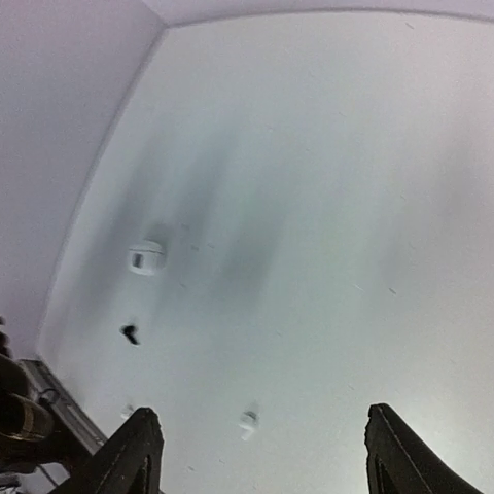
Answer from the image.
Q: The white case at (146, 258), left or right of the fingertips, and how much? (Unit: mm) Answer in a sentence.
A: My estimate is 152 mm left.
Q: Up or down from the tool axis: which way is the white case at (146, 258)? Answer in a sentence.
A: Shift down.
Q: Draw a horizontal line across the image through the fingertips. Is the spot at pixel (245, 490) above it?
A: No.
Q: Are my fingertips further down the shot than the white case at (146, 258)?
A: Yes.
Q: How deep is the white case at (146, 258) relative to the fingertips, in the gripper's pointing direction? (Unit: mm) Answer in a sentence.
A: That'd be 337 mm.
